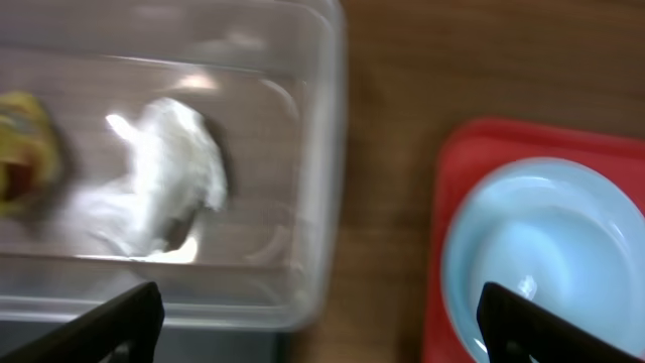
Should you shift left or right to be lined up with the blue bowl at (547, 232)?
Right.
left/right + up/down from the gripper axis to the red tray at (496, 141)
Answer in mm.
151 mm right; 20 mm down.
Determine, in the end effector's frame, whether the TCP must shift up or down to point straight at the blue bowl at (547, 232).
Down.
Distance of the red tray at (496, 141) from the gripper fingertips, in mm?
About 251 mm.
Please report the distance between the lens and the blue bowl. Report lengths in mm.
About 270 mm.
